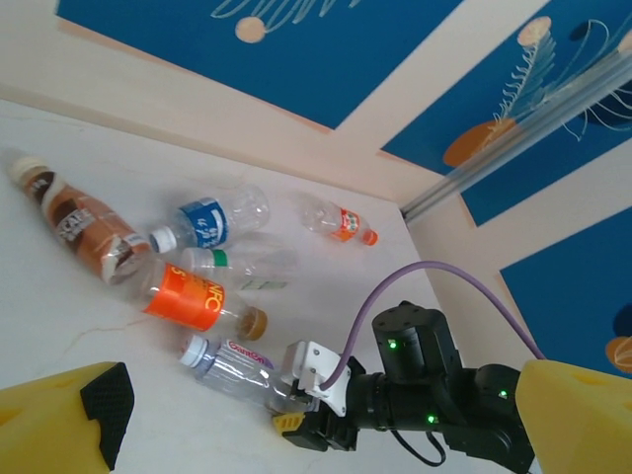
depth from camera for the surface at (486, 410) roughly 340 millimeters
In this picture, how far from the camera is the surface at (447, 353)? roughly 365 millimeters
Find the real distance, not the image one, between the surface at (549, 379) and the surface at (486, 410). roughly 304 millimeters
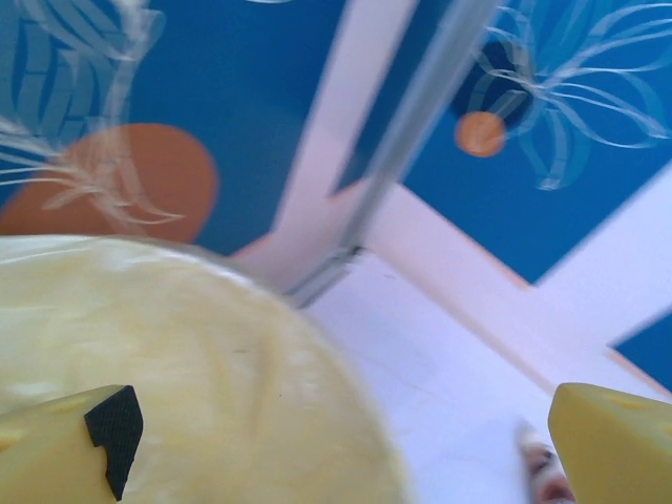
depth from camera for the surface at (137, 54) roughly 197 millimeters
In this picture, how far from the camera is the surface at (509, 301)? roughly 616 millimeters
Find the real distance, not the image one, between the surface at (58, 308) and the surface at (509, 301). roughly 574 millimeters
